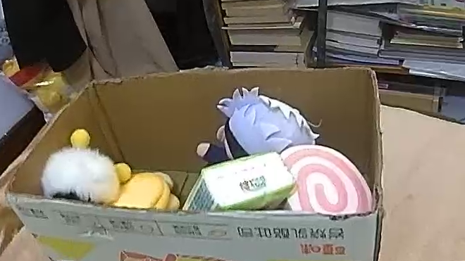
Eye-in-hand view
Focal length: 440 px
Q: To wedge a folded napkin into the gap between the green tissue pack and the white-and-yellow plush, which side of the green tissue pack should it go against, from the camera's view: left or right?
A: left
Q: Packing a shelf left to right in the order shown in the photo, does the green tissue pack go in after or before the white-and-yellow plush?
A: after
Q: Suppose a fan blew on the pink swirl cushion near <330, 188> from the side that faces the centre of the picture. Which way would it get pushed, right or left?
A: right
